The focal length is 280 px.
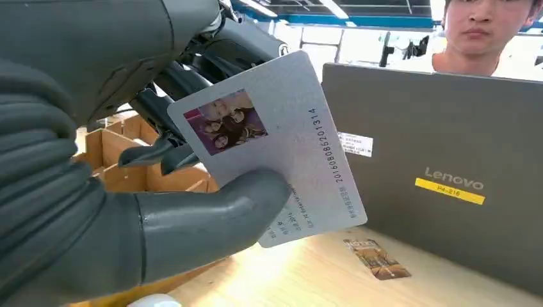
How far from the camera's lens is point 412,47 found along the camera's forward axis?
1899 millimetres

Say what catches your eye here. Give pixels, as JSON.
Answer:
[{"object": "pale ID card", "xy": [282, 147]}]

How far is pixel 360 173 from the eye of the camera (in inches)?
15.41
